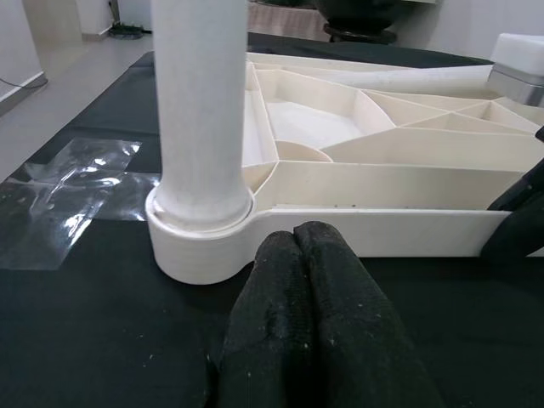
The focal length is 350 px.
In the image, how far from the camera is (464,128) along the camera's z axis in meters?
0.313

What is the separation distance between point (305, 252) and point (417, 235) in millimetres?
151

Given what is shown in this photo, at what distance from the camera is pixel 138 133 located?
0.354 meters

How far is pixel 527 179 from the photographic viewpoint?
207 mm

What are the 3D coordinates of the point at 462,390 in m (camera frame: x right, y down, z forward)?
(0.090, 0.091, 0.165)

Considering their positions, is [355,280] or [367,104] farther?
[367,104]

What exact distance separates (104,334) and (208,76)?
0.133 meters

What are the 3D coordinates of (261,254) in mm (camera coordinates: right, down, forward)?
(-3, 13, 85)

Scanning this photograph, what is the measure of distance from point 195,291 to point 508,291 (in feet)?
0.641

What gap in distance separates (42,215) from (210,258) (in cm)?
13.5

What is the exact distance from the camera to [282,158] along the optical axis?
0.249m

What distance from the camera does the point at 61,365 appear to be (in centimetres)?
15.4

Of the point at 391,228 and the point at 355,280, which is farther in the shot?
the point at 391,228

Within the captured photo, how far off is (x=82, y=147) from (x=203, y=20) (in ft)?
0.785

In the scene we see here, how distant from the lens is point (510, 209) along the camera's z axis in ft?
0.699

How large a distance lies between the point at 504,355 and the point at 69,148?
0.362 metres

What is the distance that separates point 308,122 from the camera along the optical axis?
360 millimetres

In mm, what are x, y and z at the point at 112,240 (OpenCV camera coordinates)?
(-105, 24, 222)

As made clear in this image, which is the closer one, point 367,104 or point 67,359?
point 67,359

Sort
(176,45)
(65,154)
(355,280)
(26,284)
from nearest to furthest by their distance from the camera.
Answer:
(355,280), (176,45), (26,284), (65,154)

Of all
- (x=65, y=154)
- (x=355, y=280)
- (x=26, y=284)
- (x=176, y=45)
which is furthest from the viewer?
(x=65, y=154)

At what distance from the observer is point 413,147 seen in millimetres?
276

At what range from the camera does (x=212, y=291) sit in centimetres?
19.7
